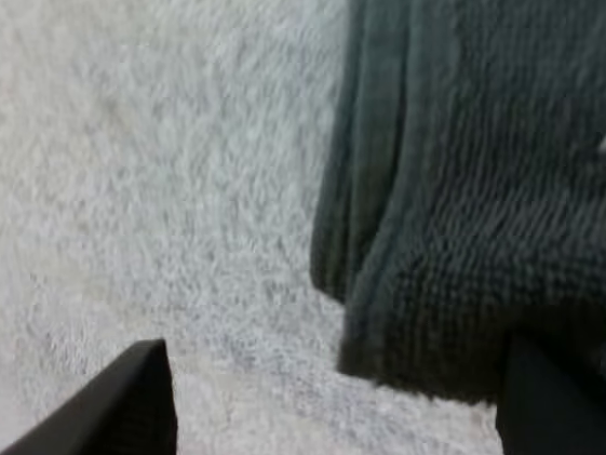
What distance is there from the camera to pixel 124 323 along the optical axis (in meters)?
0.232

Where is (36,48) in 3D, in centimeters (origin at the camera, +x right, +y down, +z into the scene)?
(-8.9, -6.0, 22.1)

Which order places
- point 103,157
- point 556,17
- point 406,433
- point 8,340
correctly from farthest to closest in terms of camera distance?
point 8,340 → point 103,157 → point 406,433 → point 556,17

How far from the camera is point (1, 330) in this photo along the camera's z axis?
282 mm

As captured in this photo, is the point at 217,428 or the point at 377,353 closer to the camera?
the point at 377,353

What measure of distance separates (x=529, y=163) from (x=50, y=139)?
0.556 feet

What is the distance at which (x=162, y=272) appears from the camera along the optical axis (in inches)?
8.41

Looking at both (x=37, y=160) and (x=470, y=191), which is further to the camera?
(x=37, y=160)

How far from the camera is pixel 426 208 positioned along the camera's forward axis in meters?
0.128

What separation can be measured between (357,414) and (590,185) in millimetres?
95

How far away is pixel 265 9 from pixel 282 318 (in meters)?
0.084

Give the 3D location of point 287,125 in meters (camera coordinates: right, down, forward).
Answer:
(-0.004, -0.026, 0.170)

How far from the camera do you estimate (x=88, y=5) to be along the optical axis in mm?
202

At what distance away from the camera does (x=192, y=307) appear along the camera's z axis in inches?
8.26

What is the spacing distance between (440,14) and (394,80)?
15 millimetres

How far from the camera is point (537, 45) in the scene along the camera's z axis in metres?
0.119

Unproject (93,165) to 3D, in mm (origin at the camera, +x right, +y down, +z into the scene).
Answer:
(-70, -21, 220)

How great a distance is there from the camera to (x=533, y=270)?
117 millimetres

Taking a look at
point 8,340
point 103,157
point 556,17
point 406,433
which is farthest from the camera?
point 8,340

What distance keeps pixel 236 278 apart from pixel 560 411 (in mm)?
118

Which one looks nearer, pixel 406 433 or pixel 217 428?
pixel 406 433

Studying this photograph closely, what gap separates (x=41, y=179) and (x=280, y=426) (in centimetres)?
12.3

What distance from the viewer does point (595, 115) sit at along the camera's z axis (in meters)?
0.118
